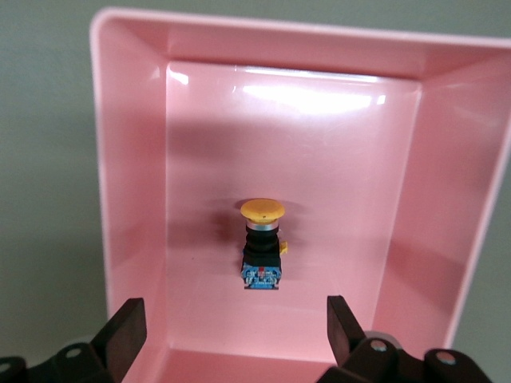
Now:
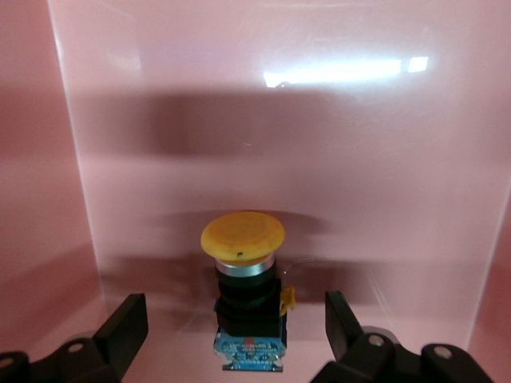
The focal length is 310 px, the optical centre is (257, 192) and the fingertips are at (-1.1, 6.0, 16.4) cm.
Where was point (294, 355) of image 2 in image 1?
[283, 288]
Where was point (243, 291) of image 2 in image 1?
[261, 239]
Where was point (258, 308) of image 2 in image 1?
[268, 250]
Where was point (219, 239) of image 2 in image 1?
[252, 210]
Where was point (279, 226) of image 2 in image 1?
[282, 206]
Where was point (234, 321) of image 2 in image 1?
[254, 257]
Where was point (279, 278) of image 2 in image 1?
[278, 238]
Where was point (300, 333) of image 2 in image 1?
[288, 275]
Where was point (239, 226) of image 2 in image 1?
[261, 204]
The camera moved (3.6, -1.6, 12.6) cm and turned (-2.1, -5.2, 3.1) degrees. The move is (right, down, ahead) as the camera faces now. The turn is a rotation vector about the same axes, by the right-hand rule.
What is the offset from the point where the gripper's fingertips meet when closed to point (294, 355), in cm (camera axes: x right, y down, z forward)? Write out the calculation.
Same point in image 1: (283, 288)
Lens distortion: small
Corrected for the turn = (283, 288) rotated by (2.1, 5.2, -3.1) degrees = (316, 274)
Shift in y = 274 - 355 = -81 px
Pixels from centre = 274 - 192 = 82 px
Depth = (focal length * move down - pixels from centre * move ahead) / shift = (310 * (-1.6) - 82 * 12.6) / (-81) = (-496 - 1033.2) / (-81) = -1529.2 / (-81) = 18.9 cm
Right of the camera = (x - centre x) * depth / focal length = (294 - 257) * 18.9 / 310 = 2.3 cm
Down from the camera = (y - centre y) * depth / focal length = (355 - 192) * 18.9 / 310 = 9.9 cm
Offset = (right, down, depth) - fingertips = (2.3, 9.9, 18.9) - (-1.1, 6.0, 16.4) = (3.4, 3.9, 2.5) cm
Between the fingers? no
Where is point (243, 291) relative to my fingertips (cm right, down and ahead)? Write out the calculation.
Same point in image 1: (261, 239)
Lens distortion: small
Corrected for the turn = (261, 239) rotated by (2.1, 5.2, -3.1) degrees = (291, 227)
Shift in y = 227 - 291 = -64 px
Pixels from centre = 227 - 192 = 35 px
Depth = (focal length * move down - pixels from centre * move ahead) / shift = (310 * (-1.6) - 35 * 12.6) / (-64) = (-496 - 441) / (-64) = -937 / (-64) = 14.6 cm
Right of the camera = (x - centre x) * depth / focal length = (243 - 257) * 14.6 / 310 = -0.7 cm
Down from the camera = (y - centre y) * depth / focal length = (291 - 192) * 14.6 / 310 = 4.7 cm
Offset = (right, down, depth) - fingertips = (-0.7, 4.7, 14.6) - (-1.1, 6.0, 16.4) = (0.4, -1.3, -1.8) cm
Between the fingers? maybe
